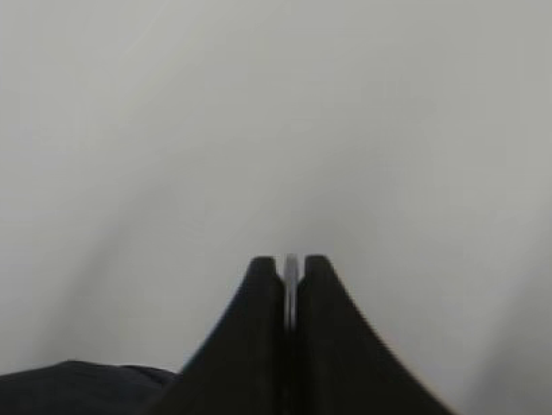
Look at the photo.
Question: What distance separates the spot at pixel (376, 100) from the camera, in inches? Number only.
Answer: 12.1

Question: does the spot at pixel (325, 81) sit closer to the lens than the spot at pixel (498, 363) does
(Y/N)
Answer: N

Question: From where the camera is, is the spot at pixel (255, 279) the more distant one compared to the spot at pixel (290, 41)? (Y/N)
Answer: N

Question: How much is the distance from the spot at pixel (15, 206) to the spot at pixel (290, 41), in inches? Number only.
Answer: 6.7

